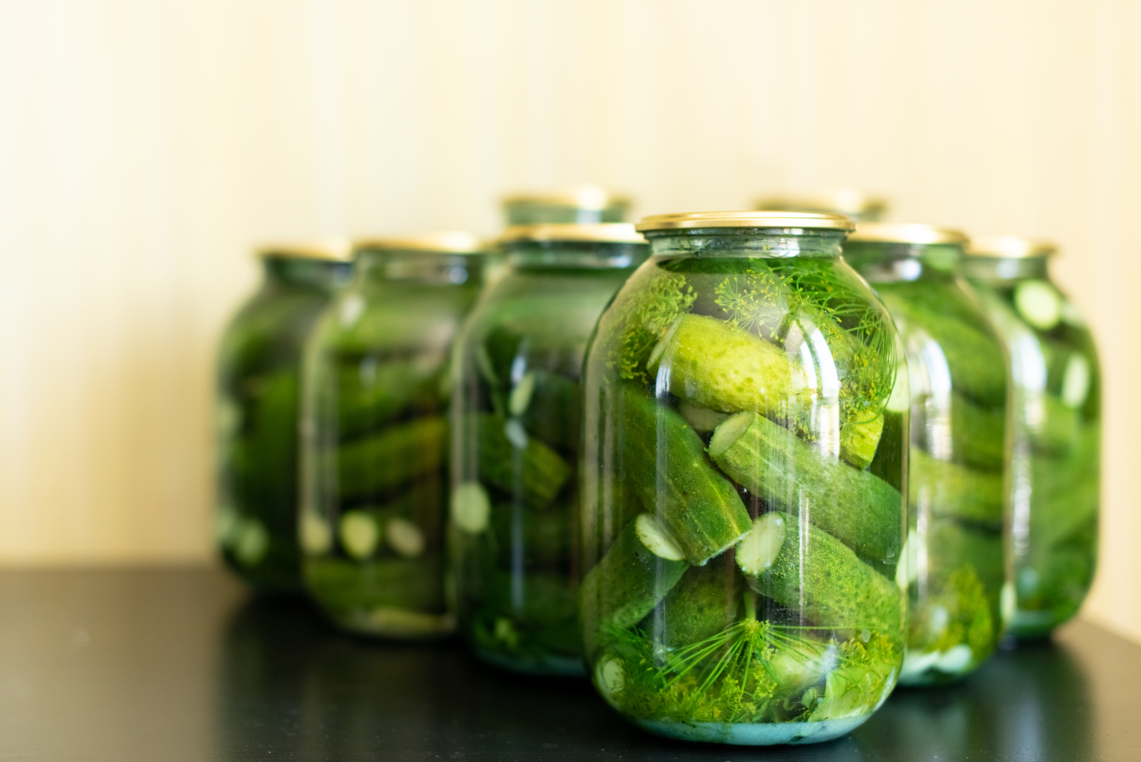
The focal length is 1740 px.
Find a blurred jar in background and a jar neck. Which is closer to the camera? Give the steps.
Blurred jar in background: at (944, 445), depth ≈ 80.8 cm
Jar neck: at (745, 242), depth ≈ 71.9 cm
Compare the depths: 71.9 < 80.8
Closer to the camera: jar neck
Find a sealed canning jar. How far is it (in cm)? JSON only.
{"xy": [745, 486], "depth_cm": 69.3}
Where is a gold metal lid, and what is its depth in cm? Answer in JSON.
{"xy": [746, 220], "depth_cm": 70.4}
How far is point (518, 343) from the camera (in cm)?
82.5
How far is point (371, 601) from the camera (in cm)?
91.1
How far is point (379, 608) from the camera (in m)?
0.91
